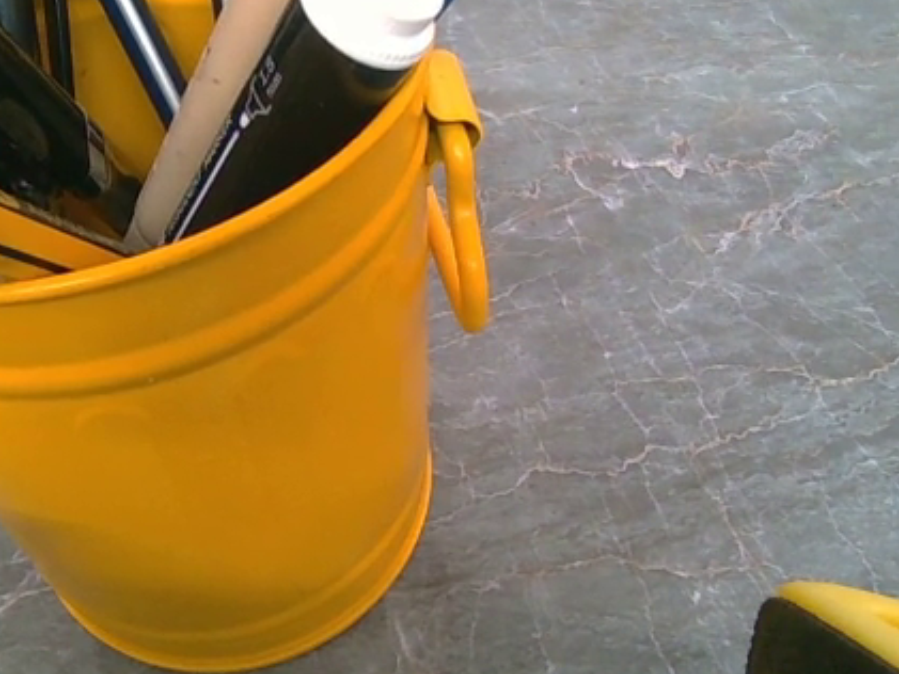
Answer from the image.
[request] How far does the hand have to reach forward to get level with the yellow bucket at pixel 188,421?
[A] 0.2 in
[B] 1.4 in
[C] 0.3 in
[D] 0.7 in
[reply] [D]
